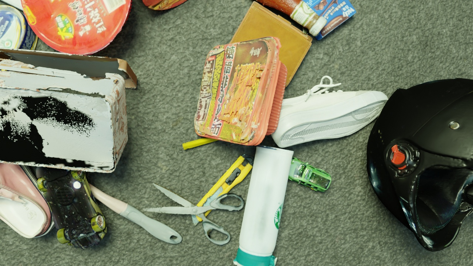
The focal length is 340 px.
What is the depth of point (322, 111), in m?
0.564
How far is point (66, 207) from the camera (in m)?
0.510
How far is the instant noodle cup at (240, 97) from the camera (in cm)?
55.2
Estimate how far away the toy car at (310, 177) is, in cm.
62.3
